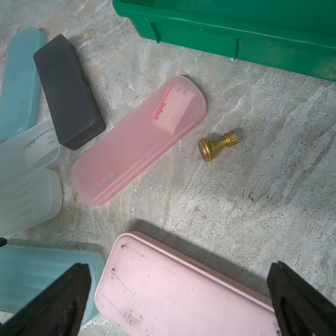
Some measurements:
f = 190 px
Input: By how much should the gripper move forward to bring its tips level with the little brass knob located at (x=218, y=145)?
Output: 6.0 inches
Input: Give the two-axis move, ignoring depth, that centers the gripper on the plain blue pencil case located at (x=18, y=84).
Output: 11.2 inches to the left, then 2.3 inches up
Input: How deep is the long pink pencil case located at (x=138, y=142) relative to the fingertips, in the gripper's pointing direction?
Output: 7.0 inches
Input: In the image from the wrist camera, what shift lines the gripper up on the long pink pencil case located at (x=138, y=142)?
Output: 2.0 inches to the left, then 0.0 inches up
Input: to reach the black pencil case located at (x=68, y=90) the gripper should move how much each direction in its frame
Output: 6.6 inches to the left, then 2.2 inches up, then 9.7 inches forward
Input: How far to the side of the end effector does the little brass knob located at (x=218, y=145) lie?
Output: 2.0 inches to the right
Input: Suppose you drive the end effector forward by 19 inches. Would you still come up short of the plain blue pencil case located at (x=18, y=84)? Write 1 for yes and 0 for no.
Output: 0
